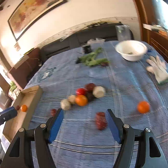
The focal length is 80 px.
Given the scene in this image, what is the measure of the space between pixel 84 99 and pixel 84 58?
0.27 meters

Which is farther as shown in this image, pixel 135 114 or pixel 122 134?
pixel 135 114

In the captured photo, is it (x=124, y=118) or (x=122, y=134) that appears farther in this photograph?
(x=124, y=118)

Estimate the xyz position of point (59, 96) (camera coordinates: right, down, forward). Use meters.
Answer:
(-0.095, 0.045, 0.292)

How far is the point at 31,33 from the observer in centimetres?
138.4

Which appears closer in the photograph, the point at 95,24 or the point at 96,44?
the point at 96,44

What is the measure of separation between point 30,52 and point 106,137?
78.47 inches

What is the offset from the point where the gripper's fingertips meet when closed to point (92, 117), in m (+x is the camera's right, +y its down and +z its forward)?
(0.020, 0.040, 0.066)

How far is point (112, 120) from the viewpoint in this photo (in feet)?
0.27

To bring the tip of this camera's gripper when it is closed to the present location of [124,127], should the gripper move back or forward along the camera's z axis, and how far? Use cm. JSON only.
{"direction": "back", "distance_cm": 6.2}

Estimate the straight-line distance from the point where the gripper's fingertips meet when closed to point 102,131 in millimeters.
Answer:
81

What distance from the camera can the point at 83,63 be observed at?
1.340 feet

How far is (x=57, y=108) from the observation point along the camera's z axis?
0.25m

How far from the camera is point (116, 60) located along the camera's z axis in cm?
33.1

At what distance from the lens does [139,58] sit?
268 mm

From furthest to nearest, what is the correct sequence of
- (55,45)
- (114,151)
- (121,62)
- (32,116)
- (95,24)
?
(55,45) → (95,24) → (121,62) → (32,116) → (114,151)

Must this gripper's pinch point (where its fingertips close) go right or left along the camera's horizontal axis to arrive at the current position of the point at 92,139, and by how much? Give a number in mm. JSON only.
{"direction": "right", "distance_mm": 19}

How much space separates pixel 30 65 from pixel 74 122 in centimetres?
175.8

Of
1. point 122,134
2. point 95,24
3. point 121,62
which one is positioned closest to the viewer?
point 122,134

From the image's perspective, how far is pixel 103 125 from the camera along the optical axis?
0.498 feet

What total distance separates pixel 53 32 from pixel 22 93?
5.108ft

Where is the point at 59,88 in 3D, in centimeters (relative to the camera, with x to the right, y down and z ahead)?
(-10.0, 1.9, 31.6)

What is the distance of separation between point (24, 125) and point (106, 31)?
1396mm

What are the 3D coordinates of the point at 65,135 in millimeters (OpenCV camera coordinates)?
(-48, 134, 172)

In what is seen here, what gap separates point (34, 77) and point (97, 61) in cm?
48.0

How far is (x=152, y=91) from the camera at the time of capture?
16.6cm

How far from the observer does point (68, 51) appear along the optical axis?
2.141 ft
